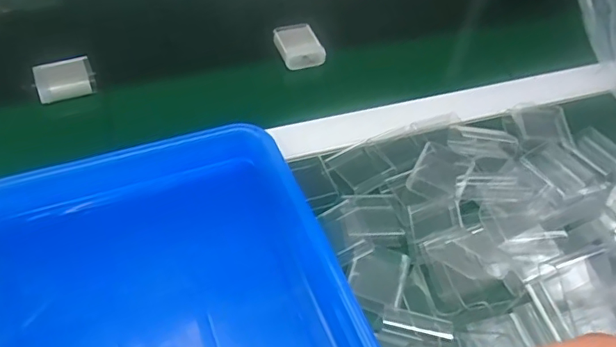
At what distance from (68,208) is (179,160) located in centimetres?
9.4

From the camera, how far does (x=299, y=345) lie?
0.354m

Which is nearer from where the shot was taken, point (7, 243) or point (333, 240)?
point (7, 243)

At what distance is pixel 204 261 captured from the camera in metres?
0.397

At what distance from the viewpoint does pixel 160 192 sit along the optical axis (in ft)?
1.389

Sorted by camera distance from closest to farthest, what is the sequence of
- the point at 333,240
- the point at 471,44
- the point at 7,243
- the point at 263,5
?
the point at 7,243, the point at 333,240, the point at 263,5, the point at 471,44

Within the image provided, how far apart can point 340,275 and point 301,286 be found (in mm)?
31

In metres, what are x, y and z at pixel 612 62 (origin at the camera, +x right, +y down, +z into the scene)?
(0.313, -0.114, 0.559)

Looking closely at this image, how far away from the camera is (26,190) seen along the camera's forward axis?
1.268ft

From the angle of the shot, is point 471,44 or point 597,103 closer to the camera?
point 597,103

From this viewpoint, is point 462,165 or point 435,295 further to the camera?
point 462,165

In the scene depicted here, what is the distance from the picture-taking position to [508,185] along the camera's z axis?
0.425 m

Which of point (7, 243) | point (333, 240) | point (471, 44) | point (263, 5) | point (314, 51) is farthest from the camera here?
point (471, 44)

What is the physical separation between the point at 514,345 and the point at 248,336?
183mm

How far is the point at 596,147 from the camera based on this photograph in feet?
1.610

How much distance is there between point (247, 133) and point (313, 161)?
2.43 inches

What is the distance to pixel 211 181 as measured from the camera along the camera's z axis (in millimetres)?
427

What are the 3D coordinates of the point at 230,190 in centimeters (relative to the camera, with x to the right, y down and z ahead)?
(-6.4, 1.4, 42.3)

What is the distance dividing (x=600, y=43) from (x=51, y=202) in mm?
557

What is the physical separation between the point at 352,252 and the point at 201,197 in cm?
12.8

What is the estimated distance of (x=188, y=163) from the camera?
17.05 inches

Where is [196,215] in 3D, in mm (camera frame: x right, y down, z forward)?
(-90, 33, 416)

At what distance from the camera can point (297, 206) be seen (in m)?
0.395
